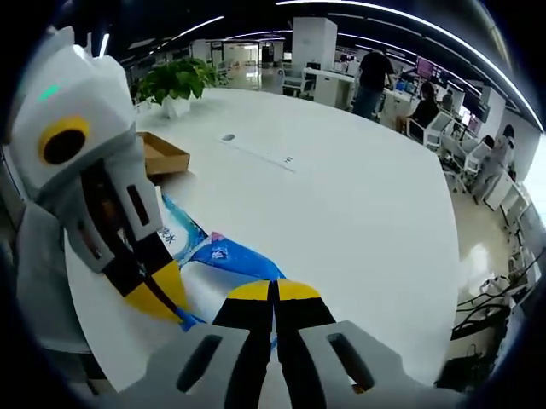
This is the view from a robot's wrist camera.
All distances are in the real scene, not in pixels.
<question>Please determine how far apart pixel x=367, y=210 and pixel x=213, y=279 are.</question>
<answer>~294 millimetres</answer>
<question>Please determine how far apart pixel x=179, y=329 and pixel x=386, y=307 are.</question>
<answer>~285 millimetres</answer>
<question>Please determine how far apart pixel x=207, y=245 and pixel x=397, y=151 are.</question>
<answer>~658 millimetres</answer>
